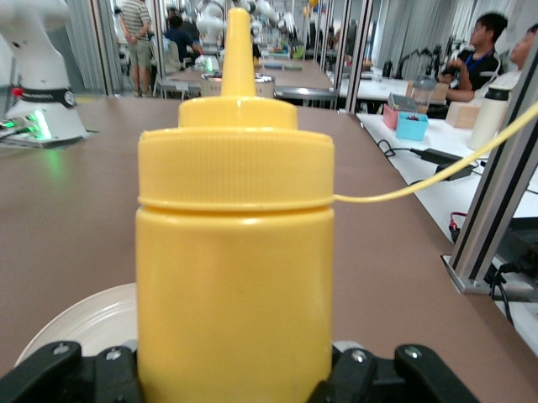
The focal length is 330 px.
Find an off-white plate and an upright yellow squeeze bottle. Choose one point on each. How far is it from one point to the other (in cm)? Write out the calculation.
Off-white plate: pixel (83, 324), depth ≈ 36.9 cm
Upright yellow squeeze bottle: pixel (235, 251), depth ≈ 7.8 cm
Offset in the image plane ≈ 24.3 cm
Depth offset = 36.9 - 7.8 = 29.1 cm
Distance = sqrt(offset in the image plane^2 + depth offset^2) = sqrt(24.3^2 + 29.1^2) = 37.9 cm
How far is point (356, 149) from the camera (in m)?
1.041
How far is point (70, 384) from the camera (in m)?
0.096
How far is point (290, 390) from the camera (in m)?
0.087
